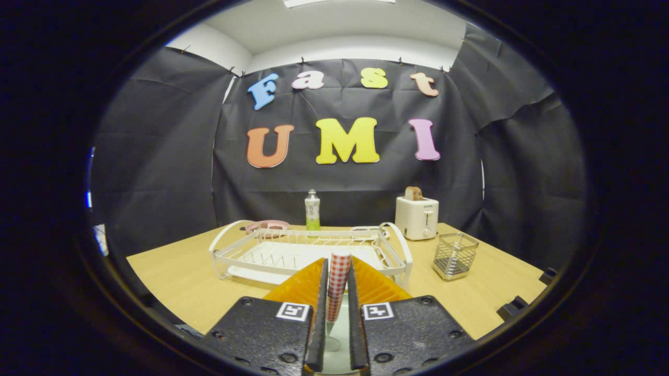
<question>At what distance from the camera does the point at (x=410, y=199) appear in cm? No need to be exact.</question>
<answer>Approx. 66 cm.</answer>
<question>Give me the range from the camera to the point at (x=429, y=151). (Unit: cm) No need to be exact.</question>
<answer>Approx. 84 cm.</answer>
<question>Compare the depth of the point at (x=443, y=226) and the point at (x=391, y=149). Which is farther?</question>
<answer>The point at (x=391, y=149).</answer>
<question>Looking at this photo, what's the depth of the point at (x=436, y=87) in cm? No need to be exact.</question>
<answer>Approx. 81 cm.</answer>
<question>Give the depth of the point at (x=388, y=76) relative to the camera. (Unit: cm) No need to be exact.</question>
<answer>Approx. 87 cm.</answer>
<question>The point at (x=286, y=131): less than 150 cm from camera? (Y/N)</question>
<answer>Y.</answer>
